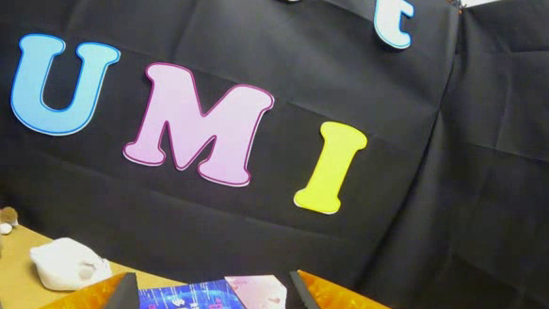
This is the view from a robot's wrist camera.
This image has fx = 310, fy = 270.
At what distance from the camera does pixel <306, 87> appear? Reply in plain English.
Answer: In this image, the depth of pixel <306, 87> is roughly 33.3 in.
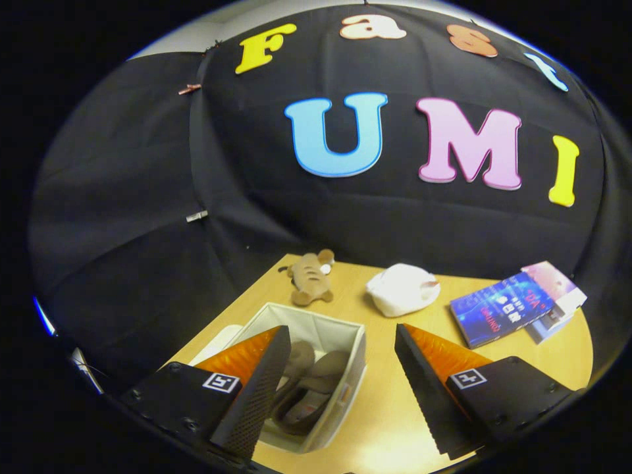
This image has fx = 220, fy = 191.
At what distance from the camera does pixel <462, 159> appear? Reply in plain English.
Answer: In this image, the depth of pixel <462, 159> is roughly 19.4 in.
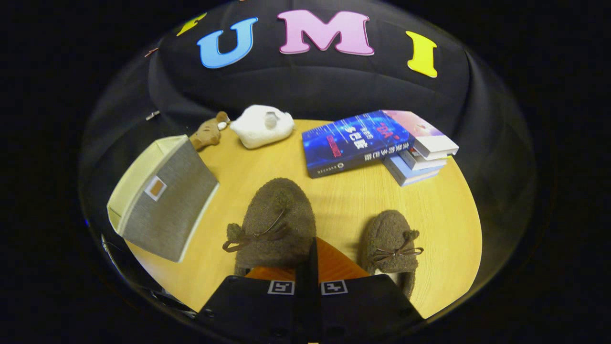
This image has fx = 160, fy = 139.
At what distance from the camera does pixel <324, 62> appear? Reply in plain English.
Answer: In this image, the depth of pixel <324, 62> is roughly 16.8 in.
